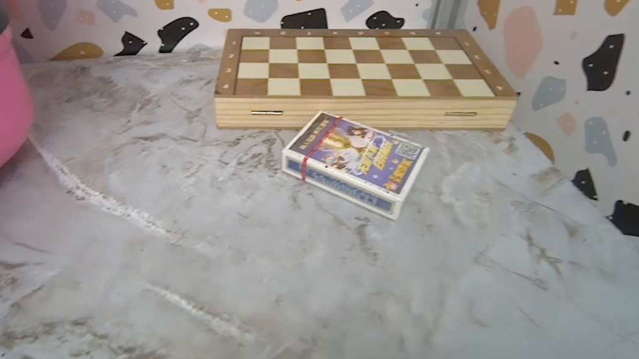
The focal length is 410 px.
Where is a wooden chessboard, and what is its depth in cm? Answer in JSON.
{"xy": [407, 80], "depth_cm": 33.7}
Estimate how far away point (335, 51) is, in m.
0.374
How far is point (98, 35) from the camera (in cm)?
45.6
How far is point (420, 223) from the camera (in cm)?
26.6
